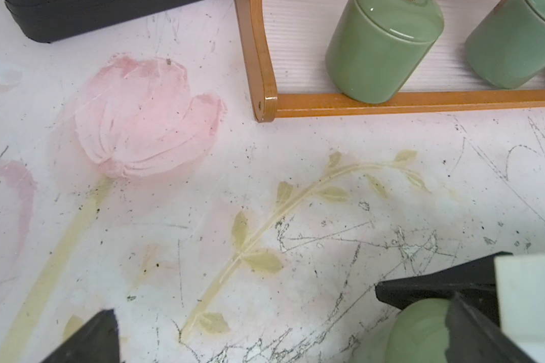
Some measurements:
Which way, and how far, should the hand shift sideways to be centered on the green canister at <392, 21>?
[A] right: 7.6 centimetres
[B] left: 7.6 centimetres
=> A
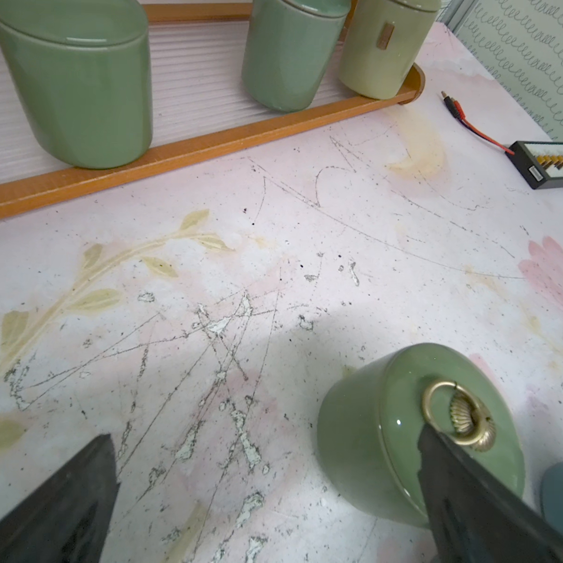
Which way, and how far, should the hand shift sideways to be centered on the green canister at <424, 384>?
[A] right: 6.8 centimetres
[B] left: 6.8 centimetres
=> A
